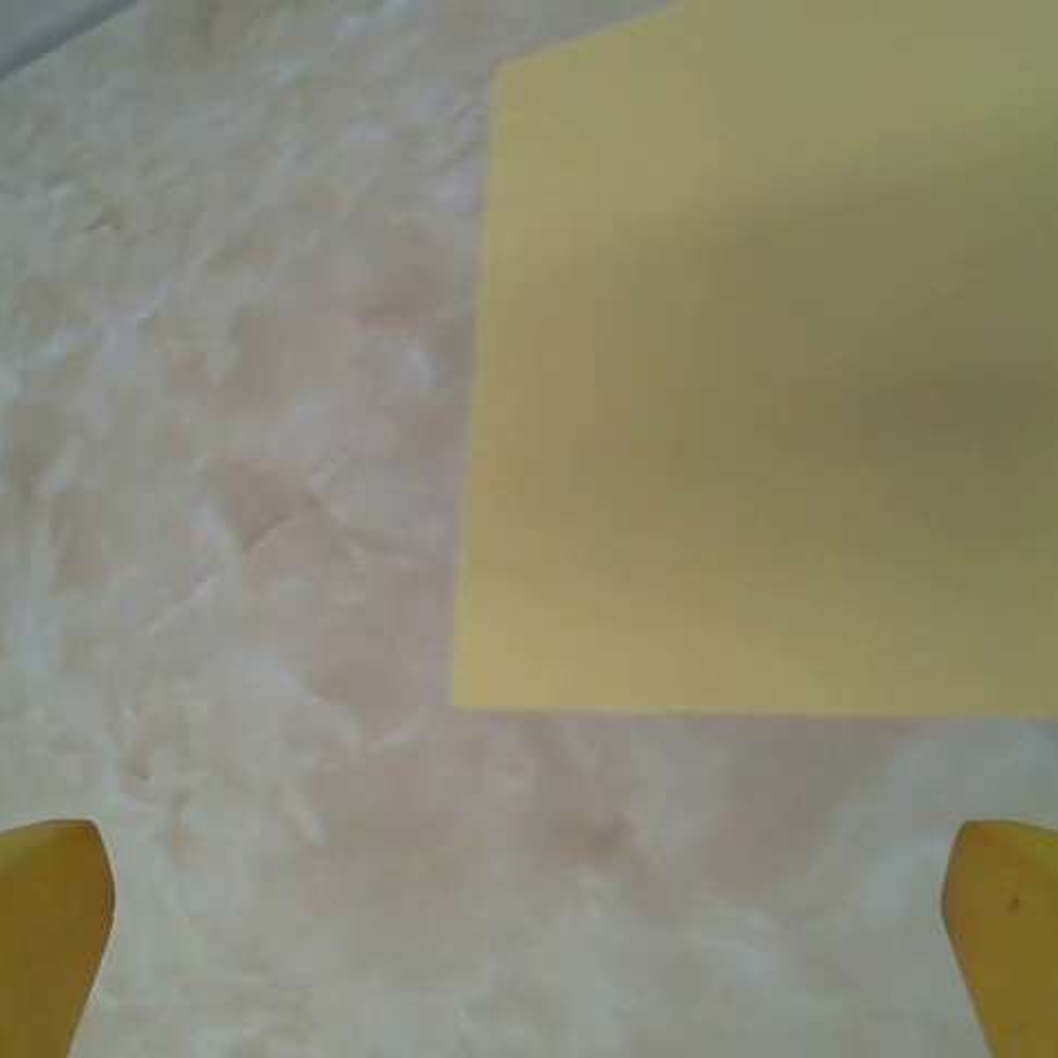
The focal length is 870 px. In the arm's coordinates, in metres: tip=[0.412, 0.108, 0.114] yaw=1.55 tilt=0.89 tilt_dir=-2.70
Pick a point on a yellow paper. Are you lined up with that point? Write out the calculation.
Yellow paper: at (849, 428)
Spot straight below the gripper: (761, 845)
Offset right in the image ≈ 0.027 m
Offset up in the image ≈ 0.087 m
Image right, in the arm's axes = (cos(yaw), sin(yaw)) = (cos(1.55), sin(1.55)) = (0.021, 1.000)
Image up, in the arm's axes = (-sin(yaw), cos(yaw)) = (-1.000, 0.021)
Move = offset right × image right + offset up × image up = 0.027 × (0.021, 1.000) + 0.087 × (-1.000, 0.021) = (-0.086, 0.029) m
Target = tip + move = (0.412, 0.108) + (-0.086, 0.029) = (0.326, 0.137) m
Length of the move = √((-0.086)² + 0.029²) = 0.091 m
Lined up (within 0.02 m)? 0.091 ≥ 0.02, so no
